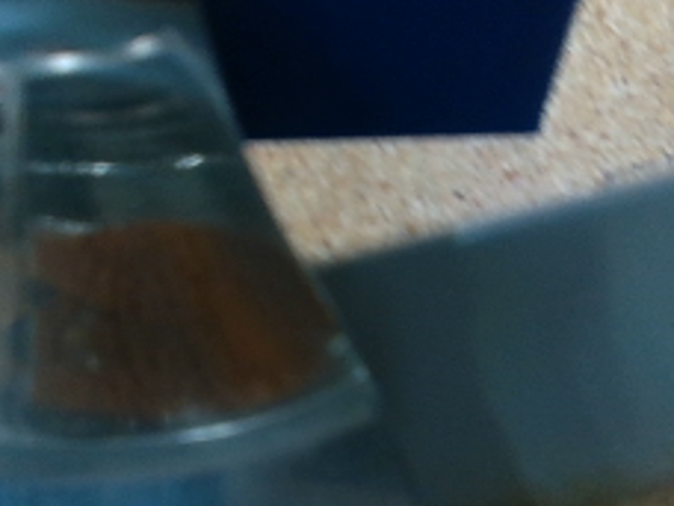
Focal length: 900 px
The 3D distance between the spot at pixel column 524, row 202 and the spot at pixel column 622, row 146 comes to 2 centimeters.
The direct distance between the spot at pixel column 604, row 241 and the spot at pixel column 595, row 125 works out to 2 centimeters.
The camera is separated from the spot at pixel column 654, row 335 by 12 centimeters.
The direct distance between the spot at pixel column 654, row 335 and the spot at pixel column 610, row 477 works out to 2 centimeters.
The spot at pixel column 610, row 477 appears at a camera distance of 13 centimeters.
